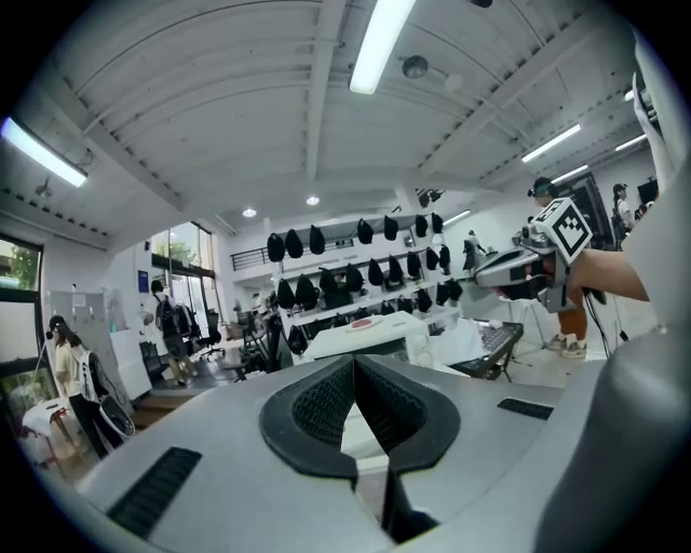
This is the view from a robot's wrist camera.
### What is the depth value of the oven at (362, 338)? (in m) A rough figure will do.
0.5 metres.

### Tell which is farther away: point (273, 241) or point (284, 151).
Point (284, 151).

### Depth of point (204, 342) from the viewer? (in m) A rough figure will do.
3.0 metres.

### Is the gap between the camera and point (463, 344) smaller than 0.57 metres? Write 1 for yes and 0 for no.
0

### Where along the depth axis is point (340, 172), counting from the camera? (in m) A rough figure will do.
2.2 metres.

